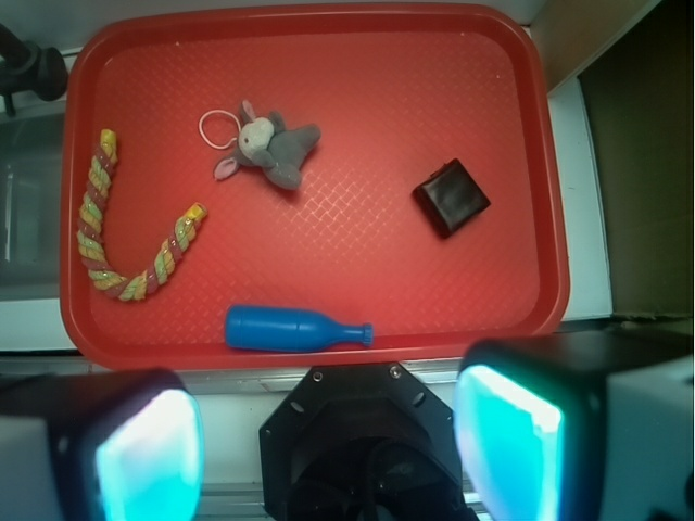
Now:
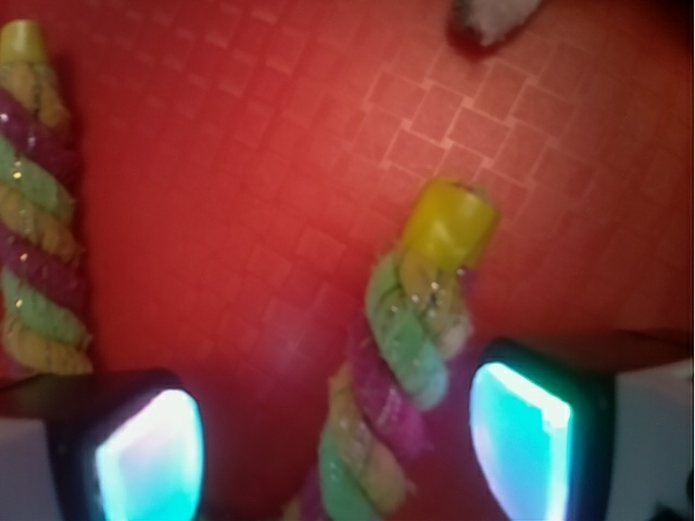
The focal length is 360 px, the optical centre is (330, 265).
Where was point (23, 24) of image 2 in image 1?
[109, 133]
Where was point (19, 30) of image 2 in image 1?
[107, 135]
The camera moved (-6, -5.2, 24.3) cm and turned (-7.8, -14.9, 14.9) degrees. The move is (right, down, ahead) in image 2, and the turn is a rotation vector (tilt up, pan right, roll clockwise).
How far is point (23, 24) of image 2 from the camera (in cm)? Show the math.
Match in image 1: (109, 133)
Lens distortion: too large to triangulate
Estimated depth ≈ 7.7 cm
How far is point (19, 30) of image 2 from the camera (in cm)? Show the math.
Match in image 1: (107, 135)
Lens distortion: too large to triangulate
Estimated depth ≈ 7.7 cm
